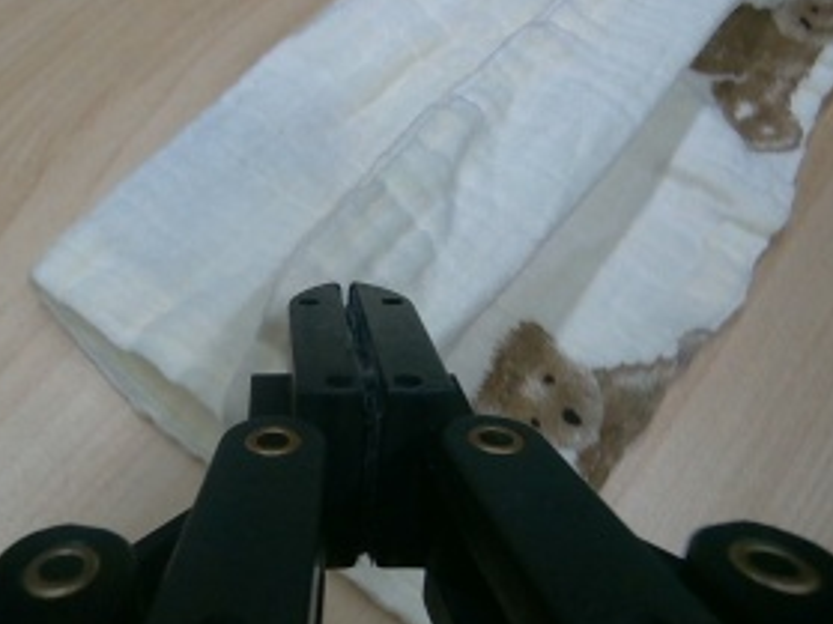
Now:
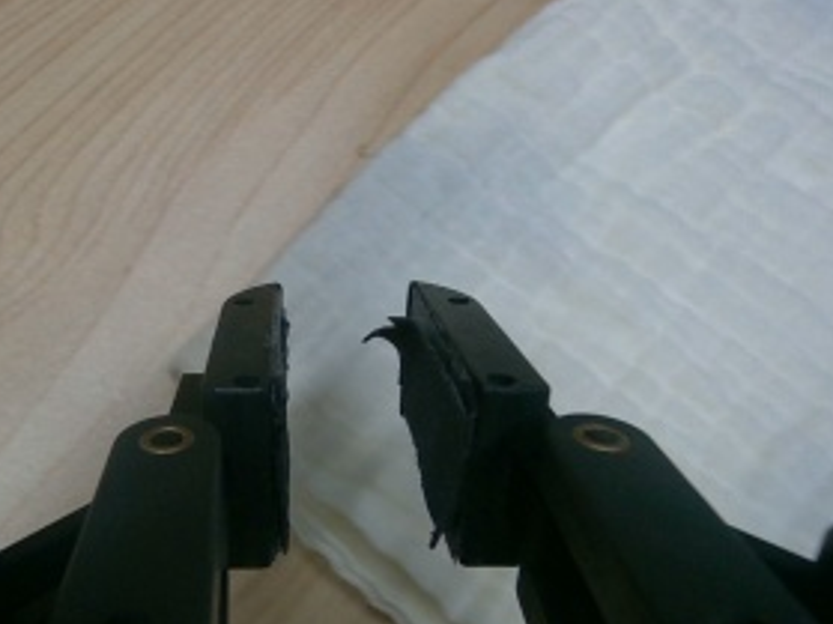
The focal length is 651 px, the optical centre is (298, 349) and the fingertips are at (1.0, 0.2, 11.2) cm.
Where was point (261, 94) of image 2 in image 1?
[125, 81]
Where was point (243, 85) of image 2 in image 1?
[109, 74]
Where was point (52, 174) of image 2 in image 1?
out of view
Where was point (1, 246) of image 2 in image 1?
out of view
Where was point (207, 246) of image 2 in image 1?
[73, 197]
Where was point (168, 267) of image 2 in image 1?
[42, 216]
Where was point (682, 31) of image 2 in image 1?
[443, 12]
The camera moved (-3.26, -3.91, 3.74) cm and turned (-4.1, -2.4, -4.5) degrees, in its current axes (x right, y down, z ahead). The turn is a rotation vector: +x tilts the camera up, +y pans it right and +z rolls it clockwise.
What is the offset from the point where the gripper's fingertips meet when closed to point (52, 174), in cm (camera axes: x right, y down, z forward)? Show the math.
In image 1: out of view, so can't triangulate
Depth ≈ 15.2 cm
Right of the camera = (x - centre x) * depth / focal length = (52 - 298) * 15.2 / 651 = -5.7 cm
Down from the camera = (y - centre y) * depth / focal length = (174 - 349) * 15.2 / 651 = -4.1 cm
From the fingertips = (right, down, depth) - fingertips = (-5.7, -4.1, 15.2) - (1.0, 0.2, 11.2) = (-6.7, -4.3, 4.0) cm
Between the fingers? no
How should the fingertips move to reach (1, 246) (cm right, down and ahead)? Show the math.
In image 1: out of view, so can't triangulate
Depth ≈ 14.5 cm
Right of the camera = (x - centre x) * depth / focal length = (1 - 298) * 14.5 / 651 = -6.6 cm
Down from the camera = (y - centre y) * depth / focal length = (246 - 349) * 14.5 / 651 = -2.3 cm
From the fingertips = (right, down, depth) - fingertips = (-6.6, -2.3, 14.5) - (1.0, 0.2, 11.2) = (-7.6, -2.5, 3.3) cm
Between the fingers? no
